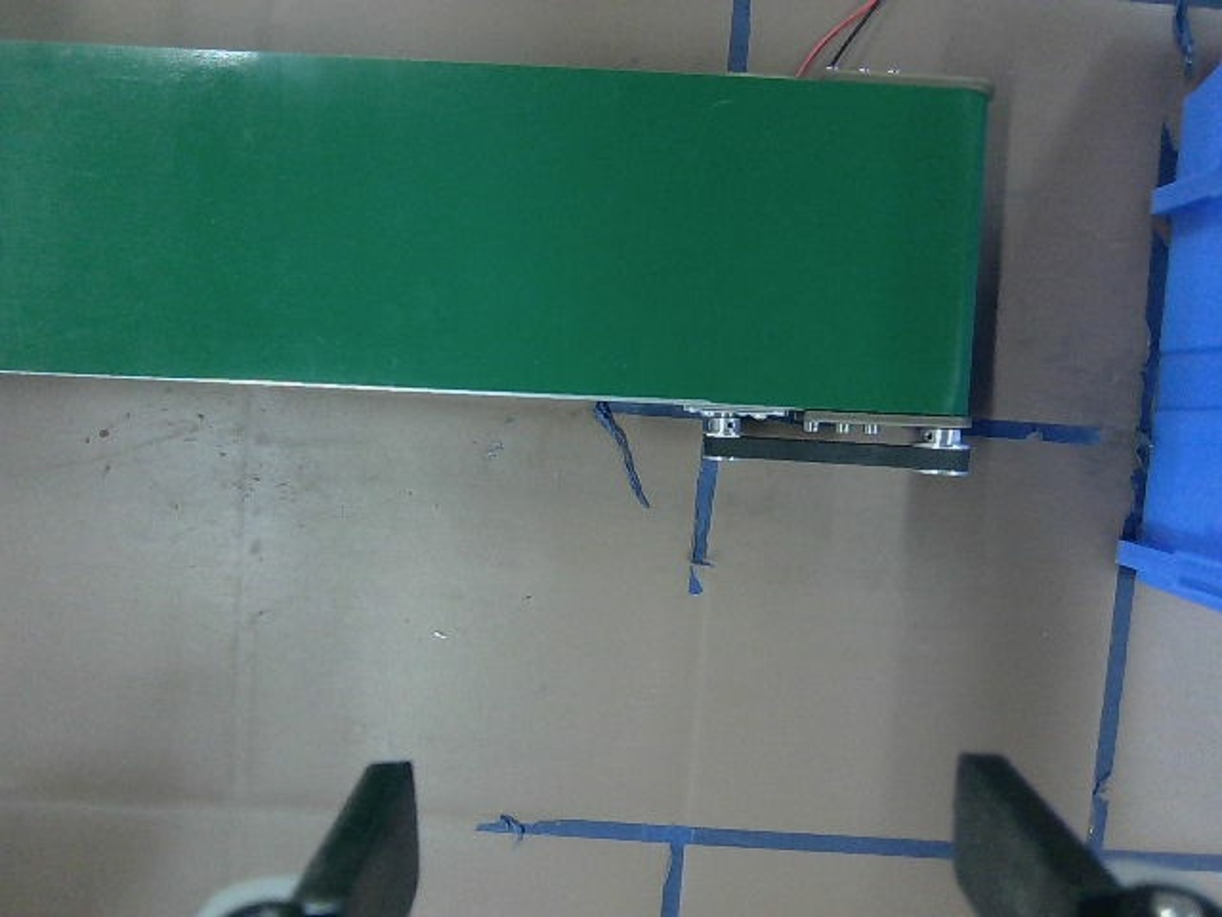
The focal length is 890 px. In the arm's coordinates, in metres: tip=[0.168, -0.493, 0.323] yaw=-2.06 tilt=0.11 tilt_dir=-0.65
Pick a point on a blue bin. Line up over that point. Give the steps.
Blue bin: pixel (1173, 554)
Where the gripper would land: (629, 562)
Gap right in the picture ≈ 0.271 m
Gap up in the picture ≈ 0.005 m
Picture right, in the arm's axes = (cos(yaw), sin(yaw)) = (cos(-2.06), sin(-2.06)) = (-0.470, -0.883)
Picture up, in the arm's axes = (-sin(yaw), cos(yaw)) = (0.883, -0.470)
Move = gap right × picture right + gap up × picture up = 0.271 × (-0.470, -0.883) + 0.005 × (0.883, -0.470) = (-0.123, -0.242) m
Target = tip + move = (0.168, -0.493) + (-0.123, -0.242) = (0.045, -0.735) m
Length of the move = √((-0.123)² + (-0.242)²) = 0.271 m
Lined up to begin with (within 0.02 m)? 0.271 ≥ 0.02, so no
